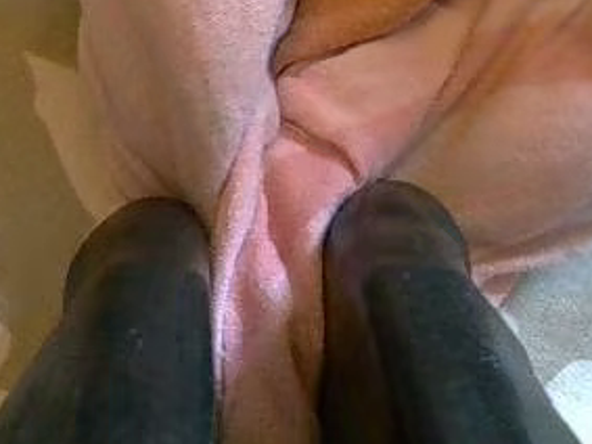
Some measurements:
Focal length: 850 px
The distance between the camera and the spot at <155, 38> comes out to 85 millimeters.
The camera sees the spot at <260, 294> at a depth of 86 millimeters.
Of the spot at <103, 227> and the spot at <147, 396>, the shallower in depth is the spot at <147, 396>.
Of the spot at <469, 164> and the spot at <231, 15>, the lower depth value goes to the spot at <231, 15>.
